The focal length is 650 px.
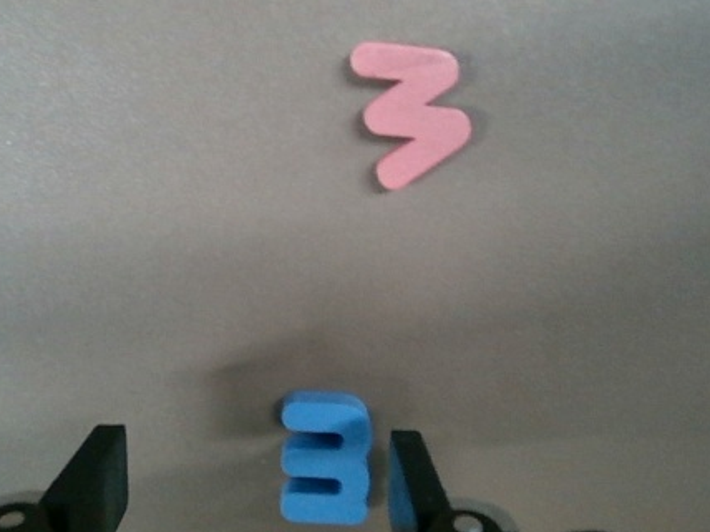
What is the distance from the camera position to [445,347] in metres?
0.17

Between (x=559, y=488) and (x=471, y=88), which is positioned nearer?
(x=471, y=88)

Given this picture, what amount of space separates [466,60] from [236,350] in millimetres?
96

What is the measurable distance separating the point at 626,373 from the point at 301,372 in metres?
0.09

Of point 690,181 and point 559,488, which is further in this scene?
point 559,488

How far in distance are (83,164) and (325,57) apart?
2.69 inches

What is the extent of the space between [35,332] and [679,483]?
0.18 metres

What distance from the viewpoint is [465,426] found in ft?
0.59

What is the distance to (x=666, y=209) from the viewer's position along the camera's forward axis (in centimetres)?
16.7

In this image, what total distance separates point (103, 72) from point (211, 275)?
2.33 inches

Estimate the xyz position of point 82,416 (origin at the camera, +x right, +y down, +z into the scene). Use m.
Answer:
(-0.078, 0.043, 0.179)

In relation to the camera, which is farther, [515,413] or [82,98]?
[515,413]

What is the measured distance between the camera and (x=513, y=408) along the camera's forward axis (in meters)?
0.18

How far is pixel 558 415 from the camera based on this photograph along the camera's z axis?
18.1 centimetres

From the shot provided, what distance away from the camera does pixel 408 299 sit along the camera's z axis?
0.17 m

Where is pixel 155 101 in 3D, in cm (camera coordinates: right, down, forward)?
(-5.1, -4.2, 15.7)

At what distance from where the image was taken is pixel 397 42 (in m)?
0.15

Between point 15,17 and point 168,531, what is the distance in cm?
14.9

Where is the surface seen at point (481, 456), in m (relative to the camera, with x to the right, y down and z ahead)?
(0.034, 0.052, 0.184)

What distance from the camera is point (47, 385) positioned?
0.18m

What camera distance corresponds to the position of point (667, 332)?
0.576 feet
